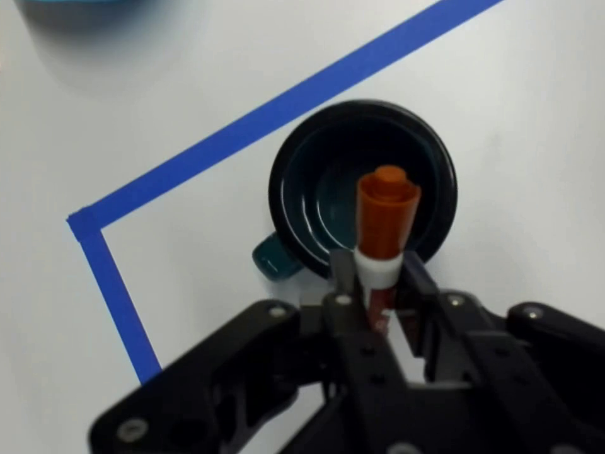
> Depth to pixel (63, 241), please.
Around 405 mm.
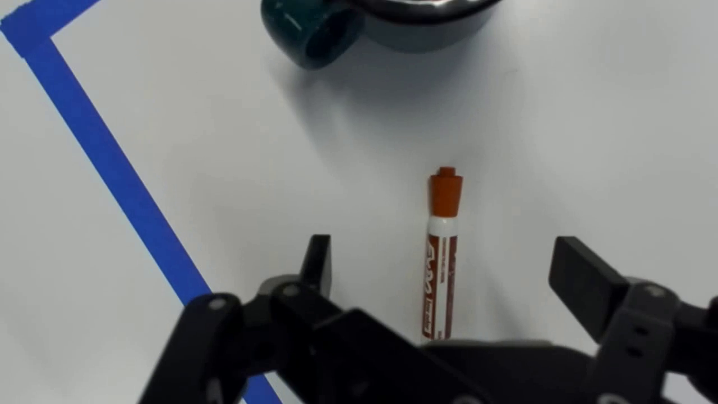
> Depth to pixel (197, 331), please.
Around 97 mm.
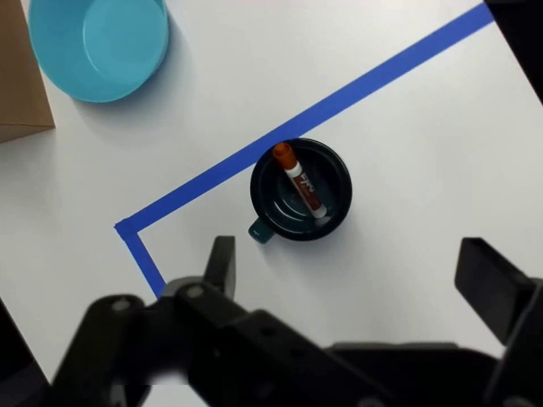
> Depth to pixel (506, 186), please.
Around 460 mm.
